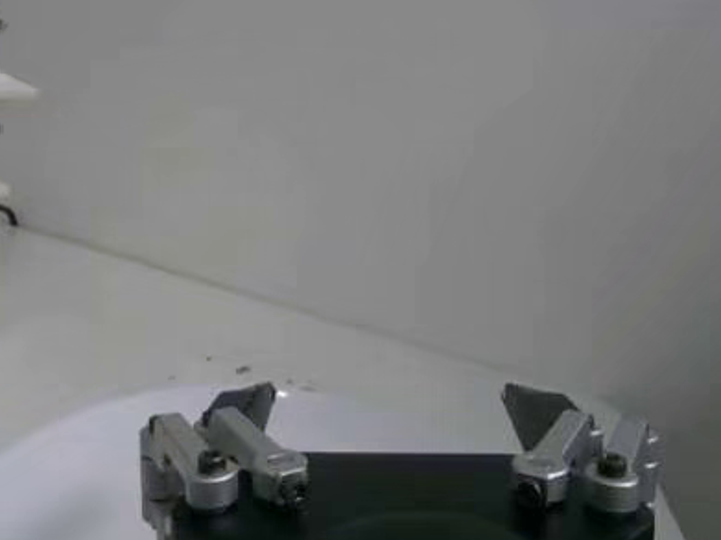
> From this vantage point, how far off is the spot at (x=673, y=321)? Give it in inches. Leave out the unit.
22.6
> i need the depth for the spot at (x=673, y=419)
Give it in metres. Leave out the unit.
0.601
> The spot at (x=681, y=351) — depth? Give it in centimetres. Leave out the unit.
57.9
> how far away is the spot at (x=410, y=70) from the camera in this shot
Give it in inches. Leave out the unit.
21.9
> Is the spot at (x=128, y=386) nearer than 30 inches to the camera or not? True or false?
True
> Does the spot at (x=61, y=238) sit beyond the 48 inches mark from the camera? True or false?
False
